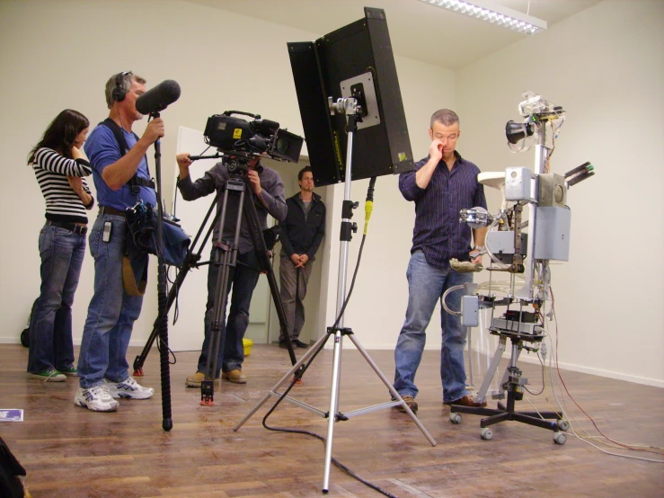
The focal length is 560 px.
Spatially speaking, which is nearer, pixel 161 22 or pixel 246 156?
pixel 246 156

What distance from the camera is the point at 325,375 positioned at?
355 centimetres

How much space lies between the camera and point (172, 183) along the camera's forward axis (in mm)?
4750

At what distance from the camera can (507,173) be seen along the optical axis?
7.43 ft

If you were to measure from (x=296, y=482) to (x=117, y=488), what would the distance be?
475mm

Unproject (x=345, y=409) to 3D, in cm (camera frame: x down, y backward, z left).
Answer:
(75, -263, -6)

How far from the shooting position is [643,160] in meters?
4.28

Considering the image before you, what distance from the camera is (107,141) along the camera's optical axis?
2.26 m

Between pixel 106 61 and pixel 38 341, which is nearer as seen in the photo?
pixel 38 341

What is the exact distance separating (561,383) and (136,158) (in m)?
3.18

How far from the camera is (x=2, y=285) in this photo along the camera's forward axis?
421 centimetres

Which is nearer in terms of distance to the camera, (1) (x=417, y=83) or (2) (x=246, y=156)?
(2) (x=246, y=156)

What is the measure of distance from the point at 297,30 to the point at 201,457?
461 cm

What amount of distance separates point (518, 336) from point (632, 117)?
9.74 ft

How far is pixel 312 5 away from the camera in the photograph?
4953 mm

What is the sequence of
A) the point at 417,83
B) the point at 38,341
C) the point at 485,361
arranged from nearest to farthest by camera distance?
the point at 38,341 → the point at 485,361 → the point at 417,83

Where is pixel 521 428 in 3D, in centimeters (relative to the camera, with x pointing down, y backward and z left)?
(78, -246, -83)

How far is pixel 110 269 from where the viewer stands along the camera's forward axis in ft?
7.39

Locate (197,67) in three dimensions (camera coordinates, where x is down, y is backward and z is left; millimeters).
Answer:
(-1575, -4914, 1173)

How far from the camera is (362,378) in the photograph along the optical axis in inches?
140

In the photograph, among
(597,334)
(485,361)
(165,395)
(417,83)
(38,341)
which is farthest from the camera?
(417,83)

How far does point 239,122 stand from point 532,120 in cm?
129

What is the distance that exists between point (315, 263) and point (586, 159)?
8.76 feet
